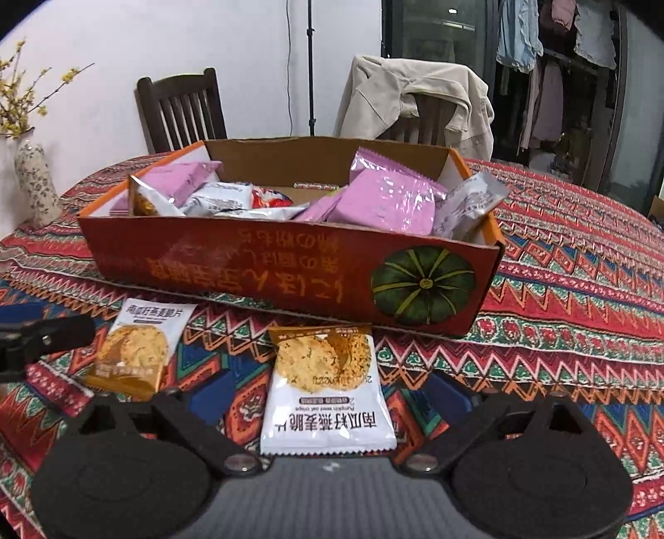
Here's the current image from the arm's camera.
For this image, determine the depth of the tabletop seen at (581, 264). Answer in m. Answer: 0.256 meters.
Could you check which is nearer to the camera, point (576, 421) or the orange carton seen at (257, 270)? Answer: Point (576, 421).
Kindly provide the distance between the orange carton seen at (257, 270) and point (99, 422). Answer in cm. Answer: 13.3 centimeters.
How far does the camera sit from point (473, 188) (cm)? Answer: 18.1 centimeters.
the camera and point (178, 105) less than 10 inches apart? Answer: Nope.
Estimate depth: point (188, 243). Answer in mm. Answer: 182 millimeters.
